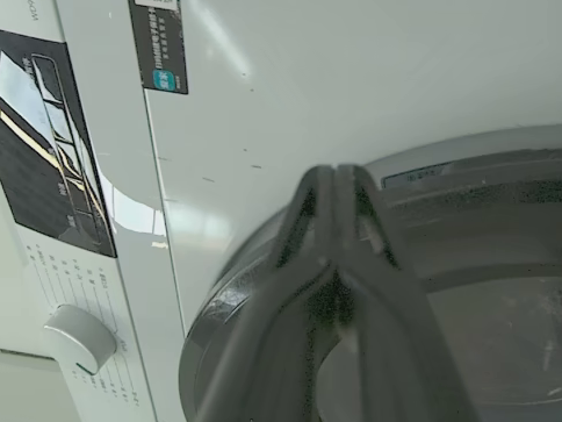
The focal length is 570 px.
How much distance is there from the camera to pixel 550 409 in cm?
49.6

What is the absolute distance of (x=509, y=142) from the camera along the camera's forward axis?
261 millimetres

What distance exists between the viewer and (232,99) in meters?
0.289

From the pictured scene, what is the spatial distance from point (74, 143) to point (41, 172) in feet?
0.133

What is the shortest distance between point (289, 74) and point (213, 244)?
0.427 feet

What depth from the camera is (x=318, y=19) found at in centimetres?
25.2

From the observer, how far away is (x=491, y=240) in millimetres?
273

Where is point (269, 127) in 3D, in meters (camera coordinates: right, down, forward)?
(-0.006, -0.043, 0.296)

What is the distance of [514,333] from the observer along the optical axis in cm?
43.9

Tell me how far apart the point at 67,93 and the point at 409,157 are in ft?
0.602

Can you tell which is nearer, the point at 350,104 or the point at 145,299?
the point at 350,104

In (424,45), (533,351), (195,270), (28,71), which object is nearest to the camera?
(424,45)

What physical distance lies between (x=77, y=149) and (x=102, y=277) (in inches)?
4.26

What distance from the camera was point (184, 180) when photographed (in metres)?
0.332

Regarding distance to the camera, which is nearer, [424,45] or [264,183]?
[424,45]

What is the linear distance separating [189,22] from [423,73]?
0.367 feet

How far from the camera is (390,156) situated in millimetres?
291

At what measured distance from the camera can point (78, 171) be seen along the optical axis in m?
0.349

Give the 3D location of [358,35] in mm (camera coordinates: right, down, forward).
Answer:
(34, -80, 253)

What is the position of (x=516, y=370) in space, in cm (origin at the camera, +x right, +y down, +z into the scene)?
(19.1, 12.9, 46.8)

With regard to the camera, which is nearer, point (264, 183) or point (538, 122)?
point (538, 122)

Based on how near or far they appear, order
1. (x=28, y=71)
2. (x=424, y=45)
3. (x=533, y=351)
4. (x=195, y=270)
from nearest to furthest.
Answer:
(x=424, y=45), (x=28, y=71), (x=195, y=270), (x=533, y=351)
